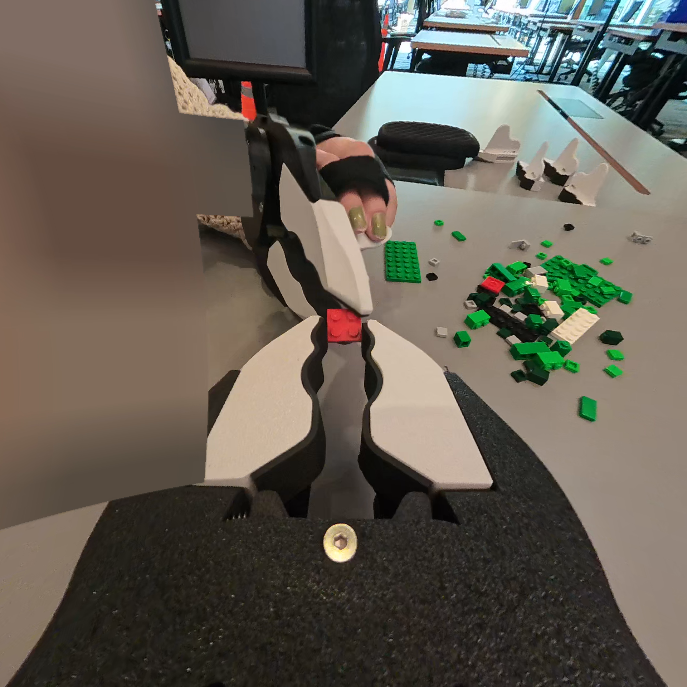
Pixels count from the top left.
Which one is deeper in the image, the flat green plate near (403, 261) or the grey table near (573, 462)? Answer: The flat green plate.
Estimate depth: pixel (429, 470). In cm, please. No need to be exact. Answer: 6 cm.
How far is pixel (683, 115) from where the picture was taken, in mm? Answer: 3525 mm.
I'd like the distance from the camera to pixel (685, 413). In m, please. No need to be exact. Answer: 0.19 m.
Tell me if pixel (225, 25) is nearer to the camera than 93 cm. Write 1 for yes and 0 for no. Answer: 1
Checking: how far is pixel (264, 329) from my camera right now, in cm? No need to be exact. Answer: 22 cm.
